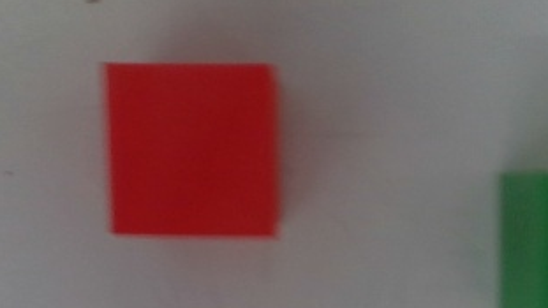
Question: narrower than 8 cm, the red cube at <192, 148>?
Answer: Yes

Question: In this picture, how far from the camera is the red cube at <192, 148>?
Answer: 22.6 cm

